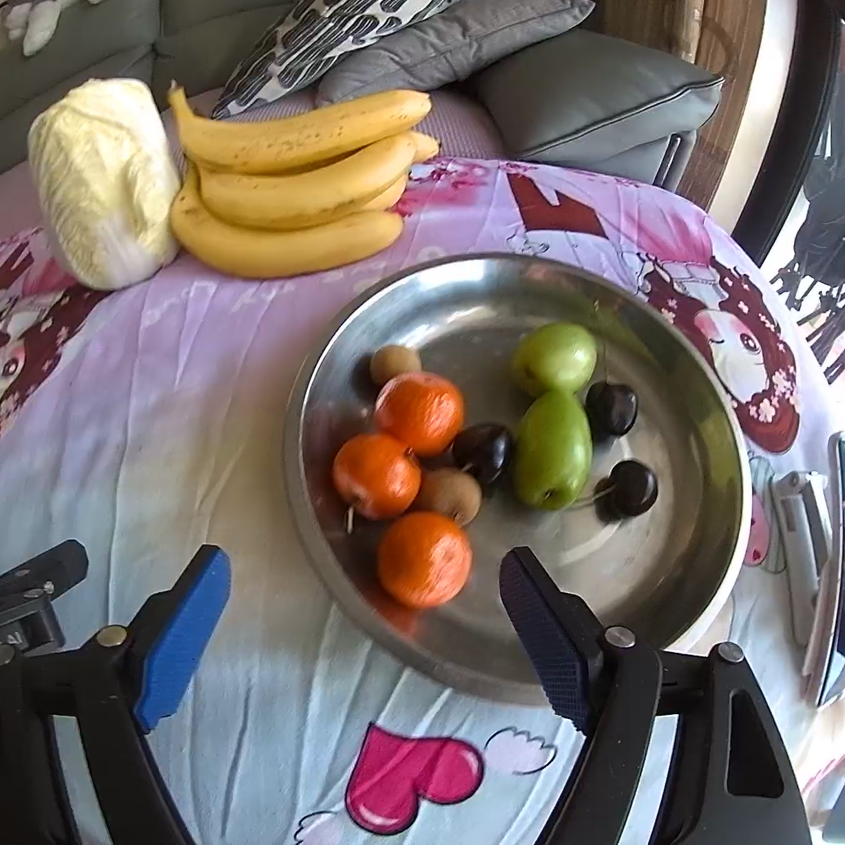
The camera's distance to the bowl comes out to 12.9 centimetres.
The bananas is at a depth of 24.4 centimetres.
A grasp on the dark cherry requires a jaw opening of about 2.5 centimetres.
The 3D distance between the bananas at (298,183) and the dark cherry at (482,456) comes to 21.1 centimetres.
